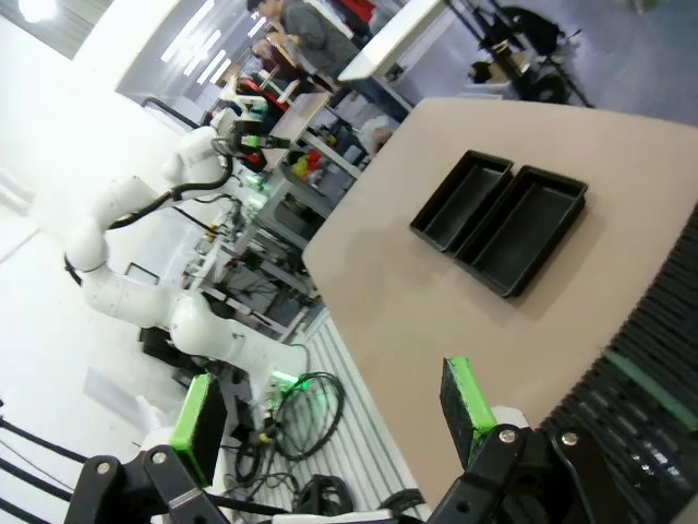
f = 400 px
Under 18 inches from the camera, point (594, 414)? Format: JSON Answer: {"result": true}
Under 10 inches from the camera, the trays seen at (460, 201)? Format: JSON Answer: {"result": false}
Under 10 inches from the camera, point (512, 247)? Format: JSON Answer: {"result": false}
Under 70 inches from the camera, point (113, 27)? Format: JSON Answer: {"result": false}
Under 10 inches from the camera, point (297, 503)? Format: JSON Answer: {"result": false}
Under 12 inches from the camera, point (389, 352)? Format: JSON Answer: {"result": false}
